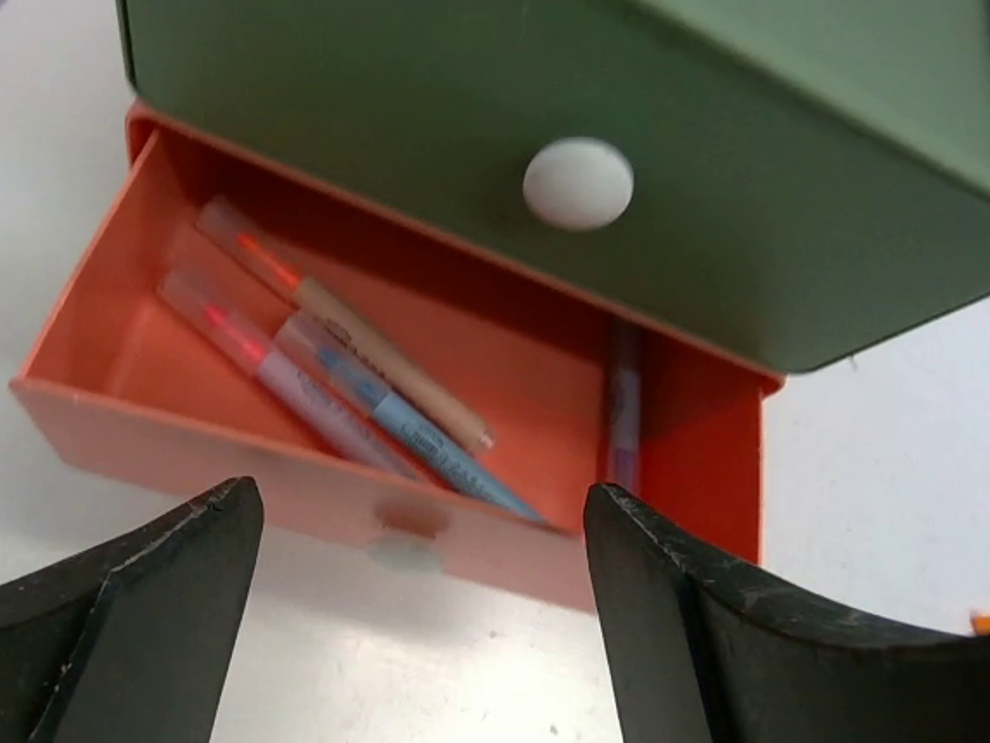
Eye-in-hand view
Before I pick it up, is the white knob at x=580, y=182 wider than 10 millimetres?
Yes
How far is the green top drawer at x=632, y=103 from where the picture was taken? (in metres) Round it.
0.12 metres
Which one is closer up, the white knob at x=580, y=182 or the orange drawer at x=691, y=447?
The white knob
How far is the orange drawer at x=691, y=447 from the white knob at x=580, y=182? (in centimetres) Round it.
12 centimetres
